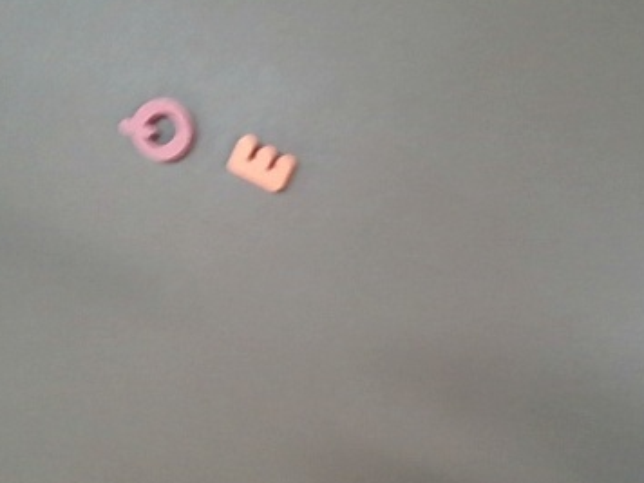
Q1. How far away from the viewer does the pink letter near 158,131 sit?
1: 0.204 metres
2: 0.396 metres
A1. 2: 0.396 metres

Q2. Depth to the spot at pixel 132,261, please.
1: 0.698 metres
2: 0.400 metres
A2. 2: 0.400 metres

Q3. what is distance of the spot at pixel 483,35 to the camera
1: 0.379 metres
2: 0.220 metres
A3. 1: 0.379 metres

Q4. is the camera less than 0.16 metres away from the spot at pixel 393,134
1: Yes
2: No
A4. 2: No

